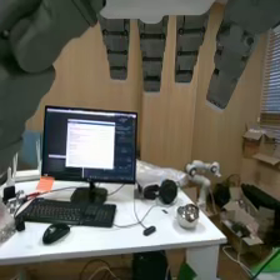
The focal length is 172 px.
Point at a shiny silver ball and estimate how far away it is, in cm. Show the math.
Position in the image: (186, 215)
Edge pixels: (176, 216), (198, 216)
Size in the image = 198 − 176 = 22 px
Physical size ≈ 10.6 cm
Depth = focal length × physical size ÷ size in the image = 172 × 10.6 ÷ 22 = 82.9 cm
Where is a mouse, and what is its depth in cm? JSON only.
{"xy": [56, 233], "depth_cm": 69.0}
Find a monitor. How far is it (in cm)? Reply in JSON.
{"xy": [90, 146], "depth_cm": 100.8}
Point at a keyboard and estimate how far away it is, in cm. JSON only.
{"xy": [70, 213], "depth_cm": 84.2}
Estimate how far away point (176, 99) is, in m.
2.51
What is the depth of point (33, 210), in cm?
83.2
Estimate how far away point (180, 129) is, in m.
2.56
